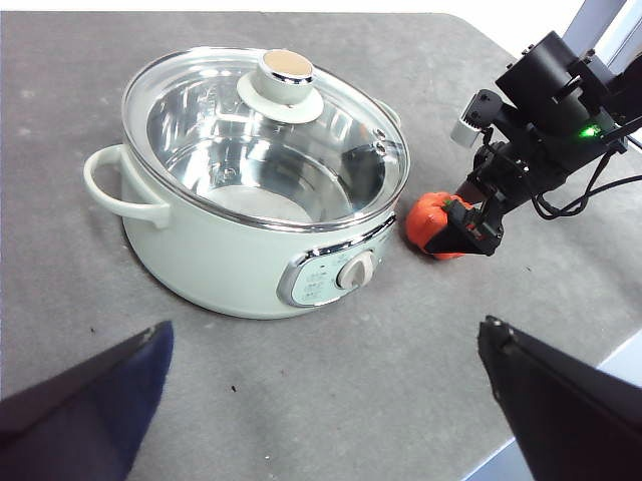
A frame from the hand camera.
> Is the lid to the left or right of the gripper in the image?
left
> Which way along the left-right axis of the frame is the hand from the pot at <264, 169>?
right
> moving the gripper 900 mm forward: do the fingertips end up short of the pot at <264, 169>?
no
